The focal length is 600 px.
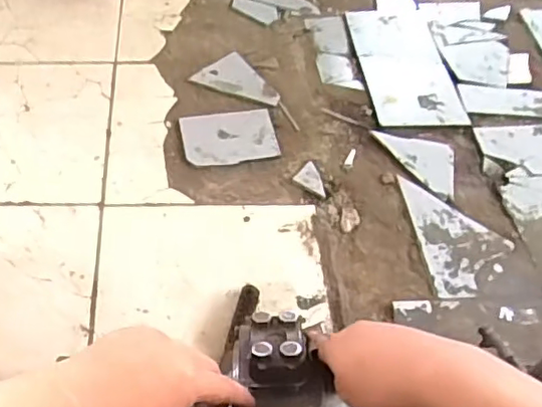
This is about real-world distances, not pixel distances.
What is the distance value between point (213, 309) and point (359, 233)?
30.3 centimetres

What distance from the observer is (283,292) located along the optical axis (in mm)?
1014

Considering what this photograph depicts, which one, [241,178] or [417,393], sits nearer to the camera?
[417,393]

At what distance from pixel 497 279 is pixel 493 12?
0.68 m

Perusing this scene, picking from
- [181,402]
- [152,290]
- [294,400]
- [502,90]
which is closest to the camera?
[181,402]

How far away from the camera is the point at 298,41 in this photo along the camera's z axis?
53.16 inches

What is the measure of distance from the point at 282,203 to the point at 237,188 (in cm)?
8.9

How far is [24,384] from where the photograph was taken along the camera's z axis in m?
0.37

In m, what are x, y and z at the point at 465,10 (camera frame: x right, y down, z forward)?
(0.430, -0.434, 1.432)

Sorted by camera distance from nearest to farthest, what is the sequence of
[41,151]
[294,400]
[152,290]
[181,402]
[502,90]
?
[181,402] < [294,400] < [152,290] < [41,151] < [502,90]

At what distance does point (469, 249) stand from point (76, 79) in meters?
0.82

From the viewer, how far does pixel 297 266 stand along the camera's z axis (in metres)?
1.04

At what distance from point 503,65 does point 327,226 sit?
0.57 m

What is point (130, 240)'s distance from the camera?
1.03 m

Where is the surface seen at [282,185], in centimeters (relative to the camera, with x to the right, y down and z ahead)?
(1.9, -3.4, 114.0)

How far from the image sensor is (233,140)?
1170 millimetres

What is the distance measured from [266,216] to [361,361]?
2.085 feet

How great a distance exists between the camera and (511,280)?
1.05 meters

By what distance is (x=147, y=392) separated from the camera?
412 mm

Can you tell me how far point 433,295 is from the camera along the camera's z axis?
1.02 metres

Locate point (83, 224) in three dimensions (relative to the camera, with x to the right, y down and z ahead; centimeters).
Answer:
(-33.7, 3.8, 104.0)

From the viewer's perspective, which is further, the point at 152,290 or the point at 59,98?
the point at 59,98

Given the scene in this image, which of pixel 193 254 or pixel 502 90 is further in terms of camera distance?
pixel 502 90
